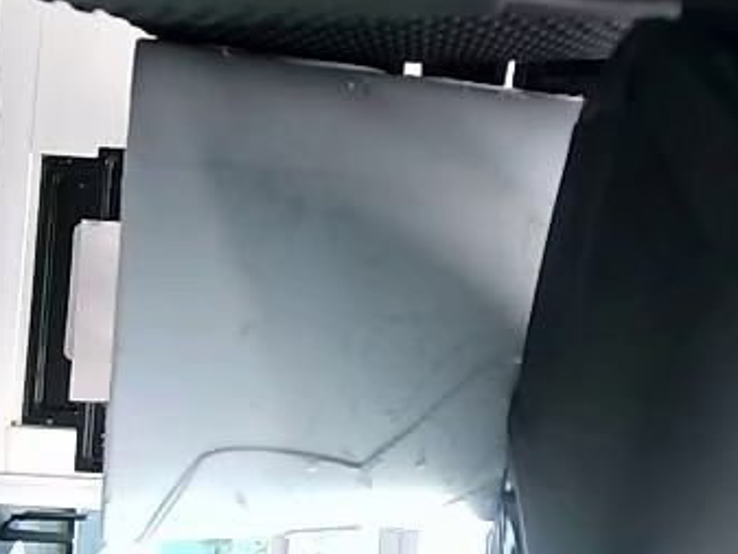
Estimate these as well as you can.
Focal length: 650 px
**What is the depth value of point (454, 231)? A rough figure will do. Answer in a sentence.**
From the viewpoint of this photo, point (454, 231) is 3 inches away.

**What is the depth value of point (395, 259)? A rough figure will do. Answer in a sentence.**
From the viewpoint of this photo, point (395, 259) is 3 inches away.

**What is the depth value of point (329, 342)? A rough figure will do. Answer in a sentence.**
From the viewpoint of this photo, point (329, 342) is 3 inches away.

